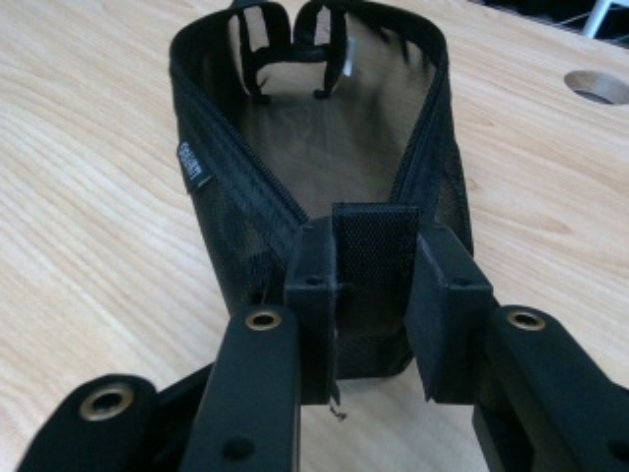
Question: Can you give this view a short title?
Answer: Gripper at an Open Mesh Pouch

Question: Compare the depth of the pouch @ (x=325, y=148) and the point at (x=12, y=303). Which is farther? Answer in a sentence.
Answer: The pouch @ (x=325, y=148) is further away.

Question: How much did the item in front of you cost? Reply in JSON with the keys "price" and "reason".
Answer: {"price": null, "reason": "I can't tell what it cost from the photo."}

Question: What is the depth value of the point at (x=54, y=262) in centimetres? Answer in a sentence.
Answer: The point at (x=54, y=262) sits about 18.7cm away.

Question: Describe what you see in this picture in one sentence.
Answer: My black gripper's fingers are on either side of a strap at the near end of an open black mesh zippered pouch on a light wood-grain table.

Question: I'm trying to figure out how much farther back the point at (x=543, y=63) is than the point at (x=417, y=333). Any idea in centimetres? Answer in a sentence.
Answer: The point at (x=543, y=63) is farther by 23.8cm.

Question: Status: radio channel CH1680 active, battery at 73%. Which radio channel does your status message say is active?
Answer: CH1680

